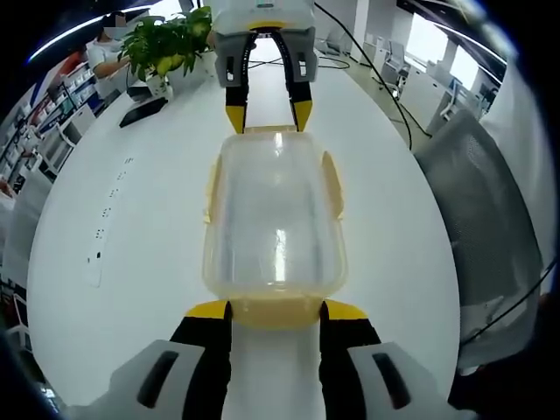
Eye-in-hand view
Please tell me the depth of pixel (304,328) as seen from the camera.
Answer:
163 millimeters
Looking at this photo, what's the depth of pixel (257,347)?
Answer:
153 millimeters
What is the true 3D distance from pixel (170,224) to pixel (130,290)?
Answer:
110 millimeters
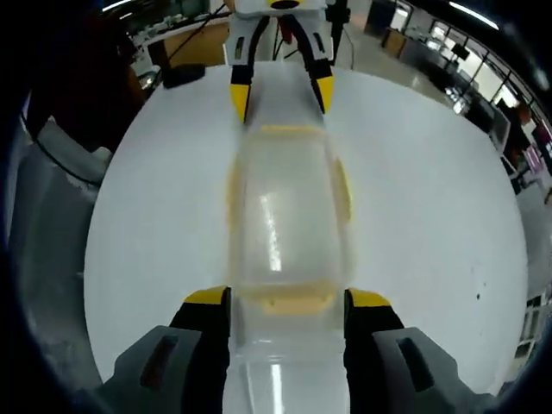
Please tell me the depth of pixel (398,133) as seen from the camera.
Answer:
229 millimeters
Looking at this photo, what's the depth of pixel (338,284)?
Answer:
146 millimeters
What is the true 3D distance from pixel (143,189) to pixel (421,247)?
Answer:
332 millimeters
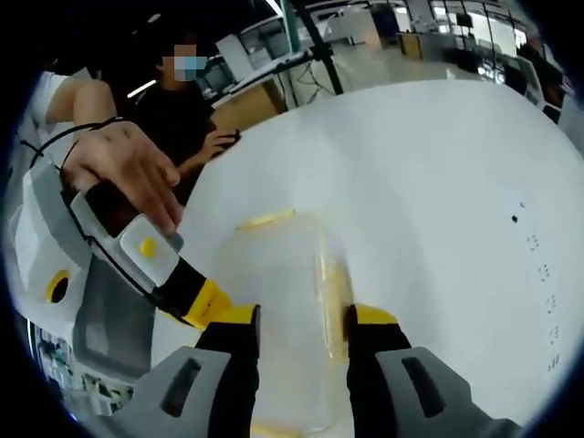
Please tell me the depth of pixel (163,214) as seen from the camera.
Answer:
86 millimeters
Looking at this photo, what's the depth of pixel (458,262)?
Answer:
141 millimeters
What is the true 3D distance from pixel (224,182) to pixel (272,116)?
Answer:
1624 millimeters
